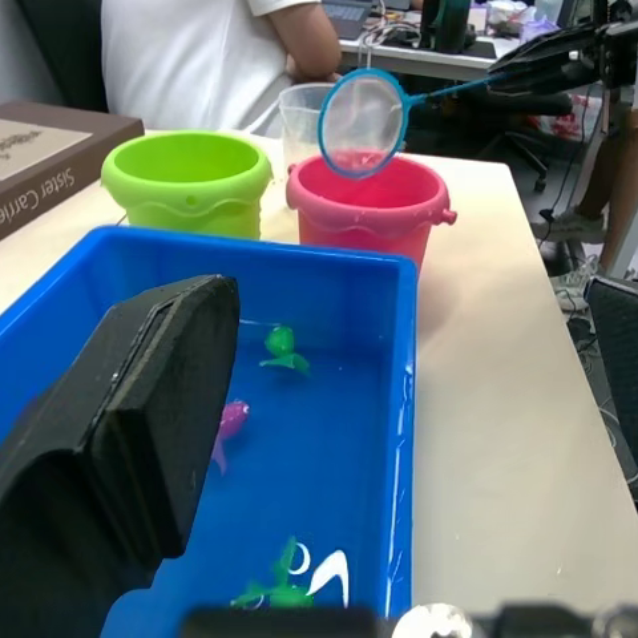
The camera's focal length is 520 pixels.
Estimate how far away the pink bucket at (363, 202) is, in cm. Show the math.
Actual size ≈ 11.1 cm
Opposite edges: (288, 187), (453, 221)
Size in pixels = √((453 − 288)² + (221 − 187)²) = 168 px
Distance = focal length × actual size / size in pixels = 520 × 11.1 / 168 = 34.4 cm
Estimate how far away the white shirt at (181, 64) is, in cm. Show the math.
Actual size ≈ 29.8 cm
Opposite edges: (103, 64), (285, 64)
Size in pixels = 285 − 103 = 182 px
Distance = focal length × actual size / size in pixels = 520 × 29.8 / 182 = 85.1 cm
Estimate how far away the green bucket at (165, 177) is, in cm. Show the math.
Actual size ≈ 10.4 cm
Opposite edges: (102, 170), (264, 189)
Size in pixels = √((264 − 102)² + (189 − 170)²) = 163 px
Distance = focal length × actual size / size in pixels = 520 × 10.4 / 163 = 33.2 cm
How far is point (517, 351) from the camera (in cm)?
36.4
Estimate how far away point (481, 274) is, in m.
0.436
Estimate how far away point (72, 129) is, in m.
0.563
